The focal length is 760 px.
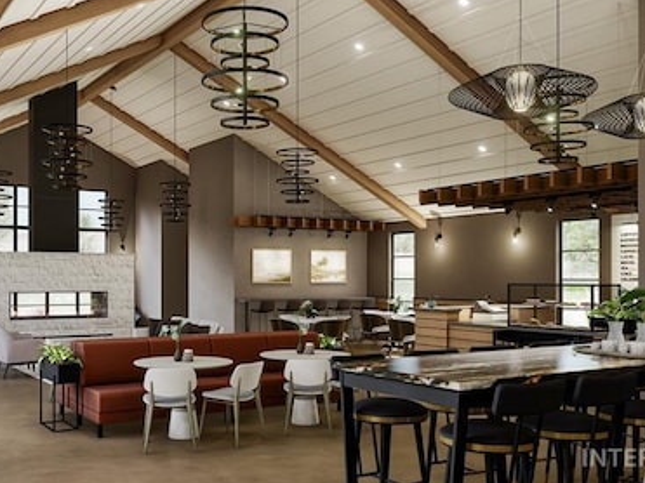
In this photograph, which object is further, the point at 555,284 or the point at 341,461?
the point at 555,284

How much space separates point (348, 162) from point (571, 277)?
4298 mm

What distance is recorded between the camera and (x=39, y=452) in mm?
5918

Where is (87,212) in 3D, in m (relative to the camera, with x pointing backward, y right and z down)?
(-18.48, -5.82, -0.71)

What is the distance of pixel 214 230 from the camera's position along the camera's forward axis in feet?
51.8

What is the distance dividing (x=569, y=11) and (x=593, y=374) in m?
5.88

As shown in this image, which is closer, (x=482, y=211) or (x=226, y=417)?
(x=226, y=417)

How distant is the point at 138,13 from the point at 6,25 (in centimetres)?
279

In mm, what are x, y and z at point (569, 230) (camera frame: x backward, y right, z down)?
(-13360, 4111, -190)

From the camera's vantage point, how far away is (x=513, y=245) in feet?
46.3

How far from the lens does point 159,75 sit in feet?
44.2

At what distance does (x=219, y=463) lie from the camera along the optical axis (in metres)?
5.76

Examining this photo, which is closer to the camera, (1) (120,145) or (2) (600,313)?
(2) (600,313)

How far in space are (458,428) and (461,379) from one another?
281 mm

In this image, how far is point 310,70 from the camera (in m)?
11.7

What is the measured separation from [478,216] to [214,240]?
5.28m

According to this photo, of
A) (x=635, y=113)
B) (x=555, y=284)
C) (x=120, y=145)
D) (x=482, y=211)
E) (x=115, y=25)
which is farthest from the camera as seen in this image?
(x=120, y=145)

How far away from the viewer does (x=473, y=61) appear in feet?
33.8

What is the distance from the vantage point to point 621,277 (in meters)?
12.8

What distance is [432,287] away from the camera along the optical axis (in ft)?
51.2

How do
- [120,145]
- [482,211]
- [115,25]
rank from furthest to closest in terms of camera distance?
[120,145], [482,211], [115,25]

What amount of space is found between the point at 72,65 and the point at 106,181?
320 inches

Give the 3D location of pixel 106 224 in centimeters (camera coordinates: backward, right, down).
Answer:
(-1717, -495, -38)
